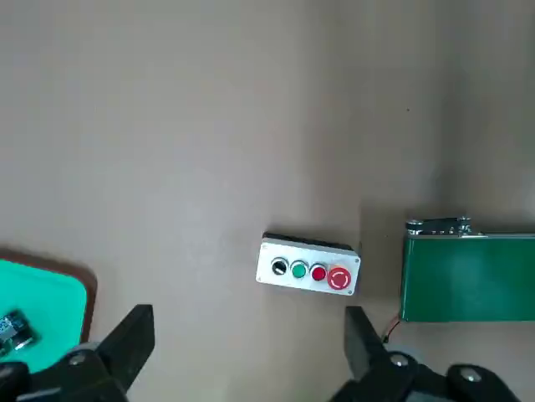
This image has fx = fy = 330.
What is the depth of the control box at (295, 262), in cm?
55.4
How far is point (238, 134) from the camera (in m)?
0.577
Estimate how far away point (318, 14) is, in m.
0.542
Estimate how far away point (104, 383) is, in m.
0.081
